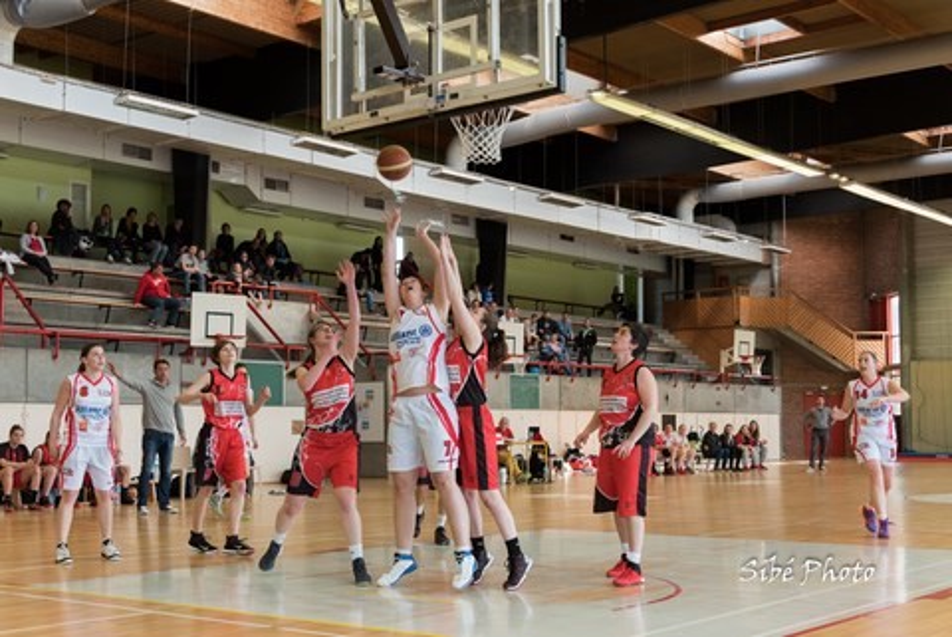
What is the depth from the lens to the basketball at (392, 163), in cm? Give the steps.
Opposite edges: (376, 162), (413, 162)
Real size across the view ~ 27.8 cm
Size in the image = 413 - 376 = 37 px
Focal length ~ 1170 px
Depth = focal length * real size / size in the image = 1170 * 27.8 / 37 = 879.1 cm
